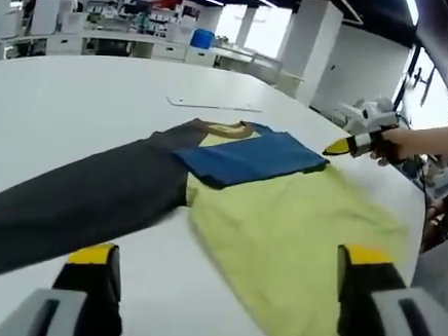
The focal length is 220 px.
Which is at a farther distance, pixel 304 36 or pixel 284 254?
pixel 304 36

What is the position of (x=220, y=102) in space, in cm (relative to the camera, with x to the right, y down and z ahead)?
(-1.0, -18.5, 59.3)

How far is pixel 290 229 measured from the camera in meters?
0.247

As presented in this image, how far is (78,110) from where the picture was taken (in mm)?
338

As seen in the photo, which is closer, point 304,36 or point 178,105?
point 178,105

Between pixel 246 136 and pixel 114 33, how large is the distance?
8.618 ft

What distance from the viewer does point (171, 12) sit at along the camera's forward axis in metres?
5.192

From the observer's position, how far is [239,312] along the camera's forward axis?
0.151 meters

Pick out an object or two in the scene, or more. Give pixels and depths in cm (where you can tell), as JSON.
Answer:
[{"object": "dark grey sleeve", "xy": [63, 208], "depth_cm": 17.2}, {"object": "white table", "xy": [42, 101]}, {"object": "thin white sheet", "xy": [217, 104], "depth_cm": 57.2}, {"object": "blue sleeve", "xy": [248, 157], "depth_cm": 35.9}]

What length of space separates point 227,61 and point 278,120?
3.030m

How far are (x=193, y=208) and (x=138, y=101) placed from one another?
335 millimetres

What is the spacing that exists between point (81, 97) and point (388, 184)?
0.817 metres

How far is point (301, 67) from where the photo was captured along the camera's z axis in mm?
3931

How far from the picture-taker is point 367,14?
2944 millimetres

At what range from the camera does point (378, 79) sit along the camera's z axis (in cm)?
362.1

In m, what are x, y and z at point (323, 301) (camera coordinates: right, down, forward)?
(0.098, 0.136, 0.171)

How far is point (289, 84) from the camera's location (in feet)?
12.124

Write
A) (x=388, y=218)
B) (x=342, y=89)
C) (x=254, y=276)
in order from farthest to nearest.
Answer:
(x=342, y=89)
(x=388, y=218)
(x=254, y=276)
